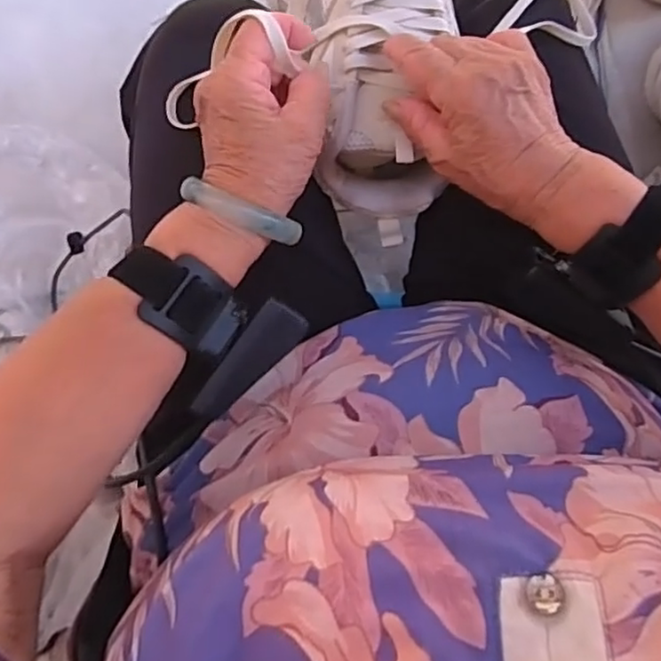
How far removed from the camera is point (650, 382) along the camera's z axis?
371mm

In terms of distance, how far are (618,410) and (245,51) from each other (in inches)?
10.55

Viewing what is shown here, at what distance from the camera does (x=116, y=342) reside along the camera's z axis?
0.283m

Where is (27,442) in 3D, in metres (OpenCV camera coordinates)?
(-0.118, 0.041, 0.271)

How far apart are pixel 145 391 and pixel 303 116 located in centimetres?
15.4

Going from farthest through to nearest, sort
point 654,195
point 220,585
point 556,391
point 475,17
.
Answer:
point 475,17, point 556,391, point 654,195, point 220,585

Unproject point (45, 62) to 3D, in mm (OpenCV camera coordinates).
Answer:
(-346, -332, 743)

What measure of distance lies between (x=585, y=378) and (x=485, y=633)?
0.532 ft

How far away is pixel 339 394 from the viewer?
0.322 meters

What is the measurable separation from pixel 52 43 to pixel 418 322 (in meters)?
0.642

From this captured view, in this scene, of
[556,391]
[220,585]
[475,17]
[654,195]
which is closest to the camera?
[220,585]

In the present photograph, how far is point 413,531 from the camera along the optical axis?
22.7 centimetres

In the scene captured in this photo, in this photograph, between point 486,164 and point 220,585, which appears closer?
point 220,585

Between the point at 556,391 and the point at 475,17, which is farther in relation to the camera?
the point at 475,17

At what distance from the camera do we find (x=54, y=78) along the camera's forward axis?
2.455ft

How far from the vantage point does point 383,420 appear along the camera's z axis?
0.997ft

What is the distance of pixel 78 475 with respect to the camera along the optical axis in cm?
29.2

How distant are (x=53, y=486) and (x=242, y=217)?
139mm

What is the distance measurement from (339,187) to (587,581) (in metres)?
0.279

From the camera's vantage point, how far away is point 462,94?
0.940 ft

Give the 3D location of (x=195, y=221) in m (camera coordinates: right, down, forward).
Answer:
(-0.064, -0.055, 0.301)

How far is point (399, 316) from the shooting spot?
0.378 metres
